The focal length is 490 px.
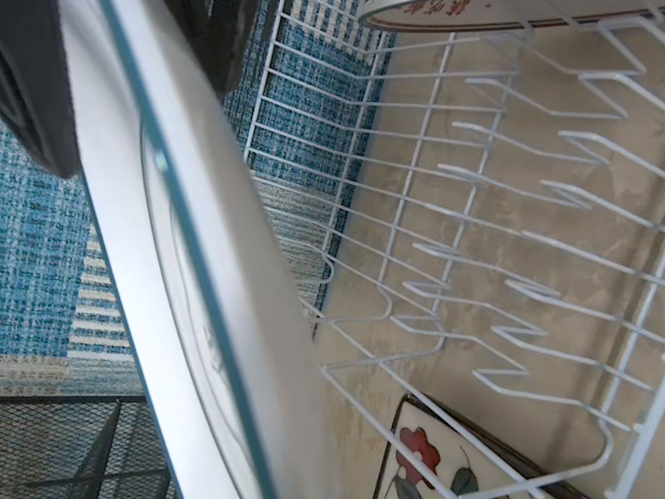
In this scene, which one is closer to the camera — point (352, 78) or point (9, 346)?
point (9, 346)

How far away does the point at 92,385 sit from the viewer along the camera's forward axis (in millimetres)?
512

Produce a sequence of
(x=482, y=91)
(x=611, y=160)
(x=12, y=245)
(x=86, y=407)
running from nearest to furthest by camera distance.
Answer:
(x=611, y=160) < (x=482, y=91) < (x=12, y=245) < (x=86, y=407)

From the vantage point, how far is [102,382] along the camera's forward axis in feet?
1.70

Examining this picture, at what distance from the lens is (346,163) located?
576 millimetres

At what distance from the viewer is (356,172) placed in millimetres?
556

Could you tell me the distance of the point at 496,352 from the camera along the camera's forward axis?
0.36m

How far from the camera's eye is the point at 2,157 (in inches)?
17.02

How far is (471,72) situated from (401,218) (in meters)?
0.13

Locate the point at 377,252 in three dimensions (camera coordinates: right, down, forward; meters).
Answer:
(0.045, 0.005, 0.492)

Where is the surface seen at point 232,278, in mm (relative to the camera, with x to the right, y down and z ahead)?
(-14, 4, 71)

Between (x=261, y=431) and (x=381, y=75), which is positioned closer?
(x=261, y=431)

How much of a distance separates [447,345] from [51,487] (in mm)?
435

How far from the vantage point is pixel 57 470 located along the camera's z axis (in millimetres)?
513

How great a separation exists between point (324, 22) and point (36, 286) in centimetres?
36.9

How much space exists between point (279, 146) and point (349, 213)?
3.94 inches

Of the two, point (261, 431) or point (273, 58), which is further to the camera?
point (273, 58)

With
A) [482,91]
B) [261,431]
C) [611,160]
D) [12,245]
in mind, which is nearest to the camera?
[261,431]

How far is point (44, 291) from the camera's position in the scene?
47.1cm

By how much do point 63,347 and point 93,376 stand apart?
4.2cm

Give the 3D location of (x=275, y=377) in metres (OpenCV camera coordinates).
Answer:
(-0.008, 0.017, 0.069)

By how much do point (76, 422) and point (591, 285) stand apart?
49.7cm

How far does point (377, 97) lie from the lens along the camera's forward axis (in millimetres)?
549
